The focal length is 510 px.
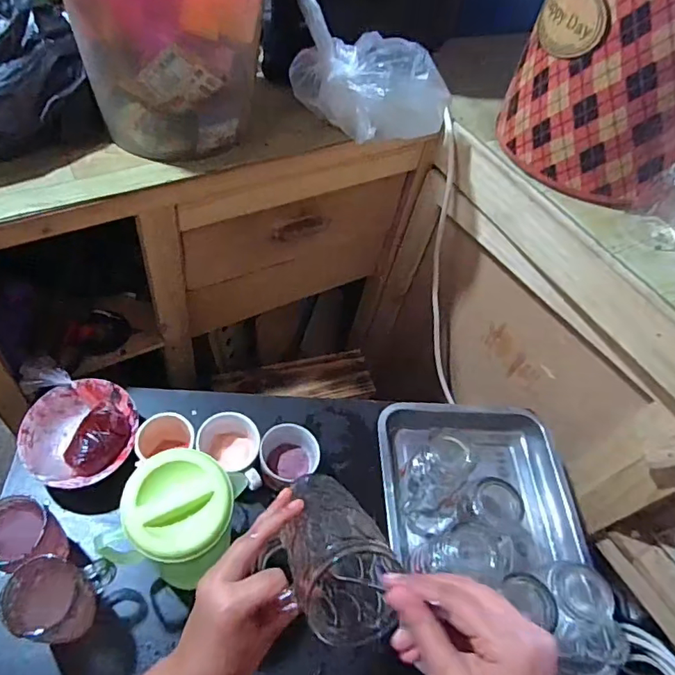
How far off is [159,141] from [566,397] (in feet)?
2.319

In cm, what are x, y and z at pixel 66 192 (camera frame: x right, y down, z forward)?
(-34.1, -18.1, 59.7)

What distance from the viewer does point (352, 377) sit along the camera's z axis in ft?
3.263

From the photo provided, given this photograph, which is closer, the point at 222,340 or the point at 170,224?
the point at 170,224

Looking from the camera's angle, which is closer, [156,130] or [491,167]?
[156,130]

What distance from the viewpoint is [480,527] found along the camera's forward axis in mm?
629

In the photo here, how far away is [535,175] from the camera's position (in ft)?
2.398

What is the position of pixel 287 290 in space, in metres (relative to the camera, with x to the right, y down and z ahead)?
(-0.102, -0.092, 0.988)

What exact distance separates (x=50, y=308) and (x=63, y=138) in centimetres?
28.1

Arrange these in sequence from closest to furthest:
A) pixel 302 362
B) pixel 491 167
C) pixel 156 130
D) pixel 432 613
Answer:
pixel 432 613 < pixel 156 130 < pixel 491 167 < pixel 302 362

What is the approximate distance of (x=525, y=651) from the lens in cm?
28.4

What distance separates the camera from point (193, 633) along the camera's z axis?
1.217ft

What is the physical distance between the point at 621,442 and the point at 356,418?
0.377m

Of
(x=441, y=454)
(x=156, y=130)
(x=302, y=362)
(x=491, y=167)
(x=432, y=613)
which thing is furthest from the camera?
(x=302, y=362)

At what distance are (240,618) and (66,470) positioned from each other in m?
0.413

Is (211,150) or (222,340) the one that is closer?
(211,150)

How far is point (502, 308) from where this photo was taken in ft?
2.933

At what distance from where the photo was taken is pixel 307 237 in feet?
2.864

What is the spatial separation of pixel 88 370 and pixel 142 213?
34.3 cm

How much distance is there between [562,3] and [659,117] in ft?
0.580

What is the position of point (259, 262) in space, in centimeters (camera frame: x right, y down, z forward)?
(-13.7, -13.0, 86.1)

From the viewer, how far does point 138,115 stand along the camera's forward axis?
0.594 metres

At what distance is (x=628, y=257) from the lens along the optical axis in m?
0.671
